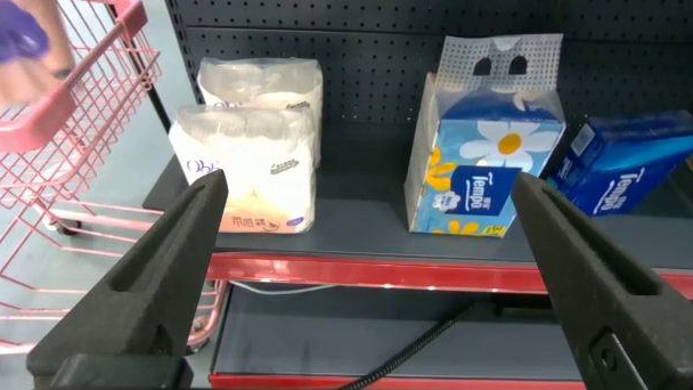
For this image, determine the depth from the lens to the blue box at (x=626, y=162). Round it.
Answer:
Maybe 48 cm.
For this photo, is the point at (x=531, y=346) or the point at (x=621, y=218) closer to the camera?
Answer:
The point at (x=621, y=218) is nearer the lens.
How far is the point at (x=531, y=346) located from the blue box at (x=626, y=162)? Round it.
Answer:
Close to 53 cm.
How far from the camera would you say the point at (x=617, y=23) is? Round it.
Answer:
It's about 55 cm away.
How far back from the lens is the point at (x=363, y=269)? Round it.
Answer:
Estimated at 50 cm.
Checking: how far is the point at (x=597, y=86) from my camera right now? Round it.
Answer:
Somewhere near 62 cm.
